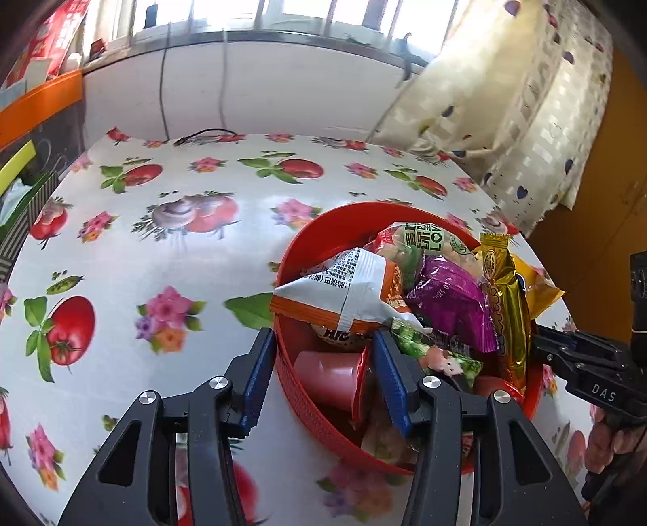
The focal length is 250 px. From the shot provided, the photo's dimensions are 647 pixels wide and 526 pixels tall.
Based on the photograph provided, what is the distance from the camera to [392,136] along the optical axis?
1.637ft

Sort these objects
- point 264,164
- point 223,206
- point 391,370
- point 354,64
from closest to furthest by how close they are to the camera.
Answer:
1. point 391,370
2. point 223,206
3. point 264,164
4. point 354,64

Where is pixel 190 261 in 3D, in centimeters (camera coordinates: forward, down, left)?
(19.7, -0.9, 11.5)

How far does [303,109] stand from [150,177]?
0.347 meters

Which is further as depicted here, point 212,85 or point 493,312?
point 212,85

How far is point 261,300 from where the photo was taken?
0.188m

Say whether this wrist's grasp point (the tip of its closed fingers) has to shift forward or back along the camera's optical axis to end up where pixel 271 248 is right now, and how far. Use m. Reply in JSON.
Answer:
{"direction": "forward", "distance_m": 0.095}

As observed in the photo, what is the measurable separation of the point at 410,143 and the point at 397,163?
0.417 feet

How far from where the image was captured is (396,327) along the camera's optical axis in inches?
4.43

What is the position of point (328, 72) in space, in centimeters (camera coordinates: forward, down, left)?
(39.5, -41.5, -1.3)

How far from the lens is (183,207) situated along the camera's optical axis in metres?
0.240

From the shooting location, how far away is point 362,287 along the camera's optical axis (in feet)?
0.383

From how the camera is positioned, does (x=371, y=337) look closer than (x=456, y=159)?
Yes

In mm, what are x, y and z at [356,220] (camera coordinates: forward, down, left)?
(204, -43, -29)

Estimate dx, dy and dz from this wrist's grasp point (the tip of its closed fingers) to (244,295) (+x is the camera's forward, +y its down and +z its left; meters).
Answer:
(0.056, -0.016, 0.060)

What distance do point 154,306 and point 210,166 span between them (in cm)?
23.4

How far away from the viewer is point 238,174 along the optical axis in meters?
0.304

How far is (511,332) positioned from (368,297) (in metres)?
0.098

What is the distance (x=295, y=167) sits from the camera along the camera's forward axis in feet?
1.133

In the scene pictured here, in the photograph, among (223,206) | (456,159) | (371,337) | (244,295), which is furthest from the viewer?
(456,159)

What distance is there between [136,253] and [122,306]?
60mm

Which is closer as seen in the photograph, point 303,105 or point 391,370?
point 391,370

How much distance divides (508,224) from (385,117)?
1.160ft

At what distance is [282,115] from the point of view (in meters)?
0.454

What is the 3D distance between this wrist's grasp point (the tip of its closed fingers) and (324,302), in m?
0.025

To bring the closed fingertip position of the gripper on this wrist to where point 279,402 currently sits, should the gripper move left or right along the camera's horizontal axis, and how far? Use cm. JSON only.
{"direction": "left", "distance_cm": 2.6}

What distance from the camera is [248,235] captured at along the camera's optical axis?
23.1 cm
